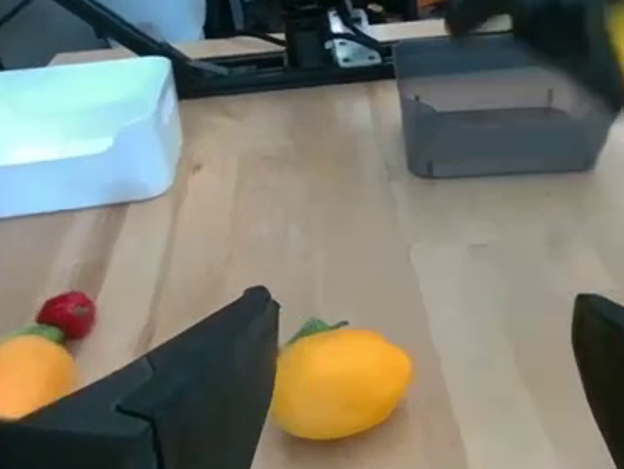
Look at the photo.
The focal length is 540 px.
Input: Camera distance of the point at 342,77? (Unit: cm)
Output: approximately 64.9 centimeters
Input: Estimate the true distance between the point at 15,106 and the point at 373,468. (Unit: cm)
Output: approximately 49.6 centimeters
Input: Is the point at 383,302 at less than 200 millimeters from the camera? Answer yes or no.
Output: no
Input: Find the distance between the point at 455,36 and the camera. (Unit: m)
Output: approximately 0.263 meters
